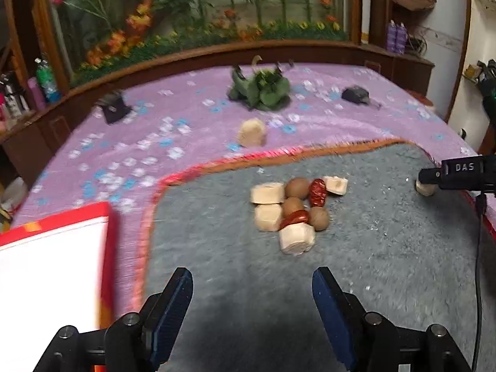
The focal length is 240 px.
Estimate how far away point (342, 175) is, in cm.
26.6
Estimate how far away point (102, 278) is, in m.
0.171
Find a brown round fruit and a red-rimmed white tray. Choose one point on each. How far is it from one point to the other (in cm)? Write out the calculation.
Brown round fruit: pixel (297, 187), depth ≈ 23.1 cm
Red-rimmed white tray: pixel (71, 253), depth ≈ 21.1 cm
Gap in the image plane ≈ 25.9 cm
Depth gap = 23.1 - 21.1 = 2.0 cm
Distance = sqrt(gap in the image plane^2 + depth gap^2) = sqrt(25.9^2 + 2.0^2) = 26.0 cm
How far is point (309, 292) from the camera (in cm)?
17.7
